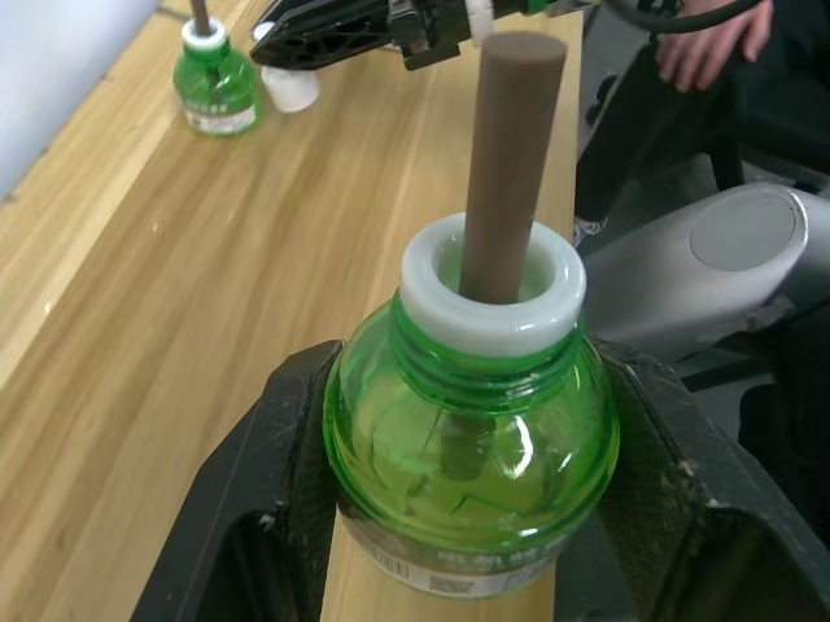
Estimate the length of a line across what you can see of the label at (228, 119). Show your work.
True size ≈ 3.5 cm
Edges: (188, 120), (254, 119)
Apparent size = sqrt((254 - 188)^2 + (120 - 119)^2) = 66 px
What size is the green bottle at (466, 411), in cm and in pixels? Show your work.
True size ≈ 5.4 cm
Edges: (426, 228), (506, 591)
Apparent size = sqrt((506 - 426)^2 + (591 - 228)^2) = 372 px
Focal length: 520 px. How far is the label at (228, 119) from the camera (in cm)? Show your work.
Distance = focal length * true size / apparent size = 520 * 3.5 / 66 = 27.6 cm
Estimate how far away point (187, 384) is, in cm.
22.1
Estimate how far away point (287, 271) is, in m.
0.255
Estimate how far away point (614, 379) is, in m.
0.077
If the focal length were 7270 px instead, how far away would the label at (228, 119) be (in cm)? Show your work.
Distance = focal length * true size / apparent size = 7270 * 3.5 / 66 = 385.5 cm
